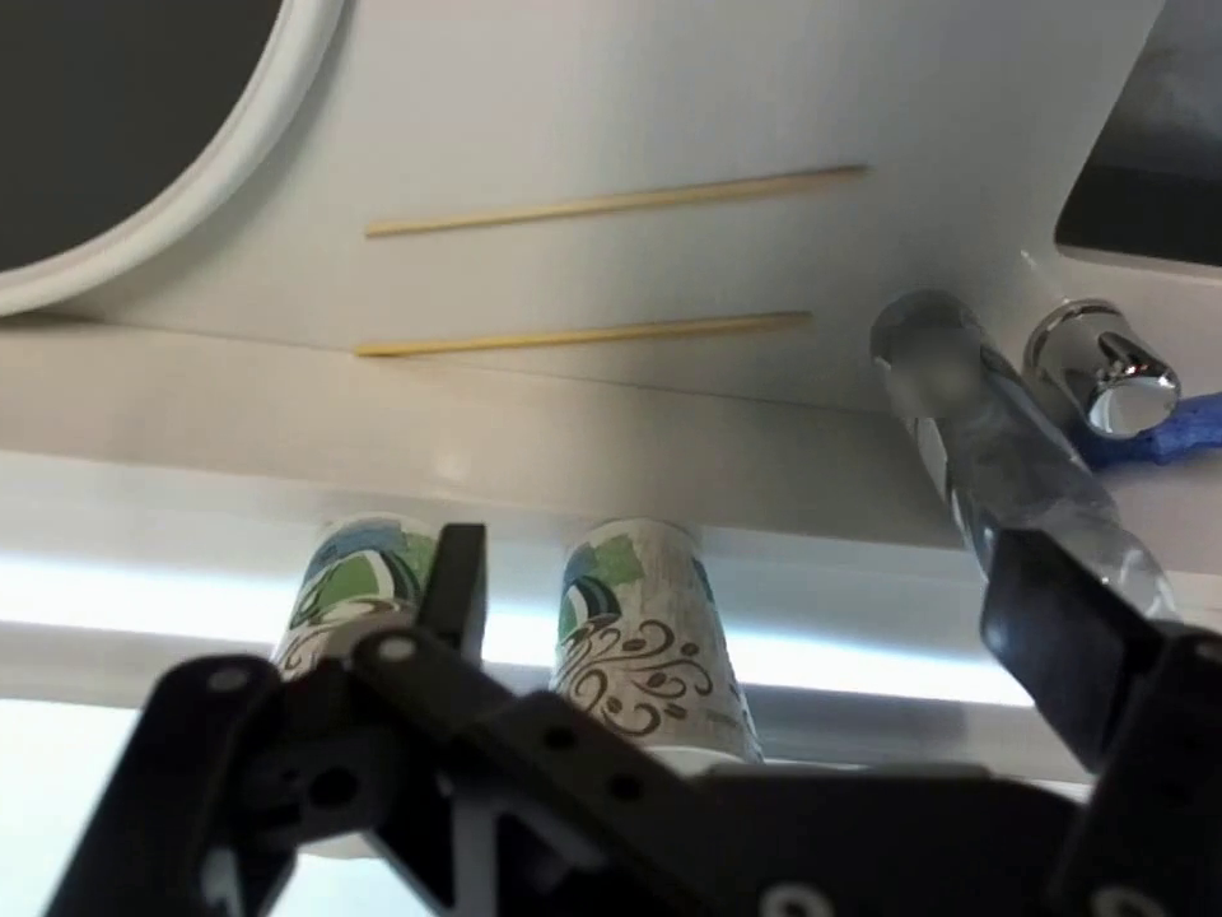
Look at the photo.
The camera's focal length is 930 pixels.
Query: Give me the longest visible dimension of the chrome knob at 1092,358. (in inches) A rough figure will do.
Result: About 3 inches
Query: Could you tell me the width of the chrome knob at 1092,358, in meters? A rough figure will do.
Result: About 0.04 meters
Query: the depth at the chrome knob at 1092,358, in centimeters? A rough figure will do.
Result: About 43 centimeters
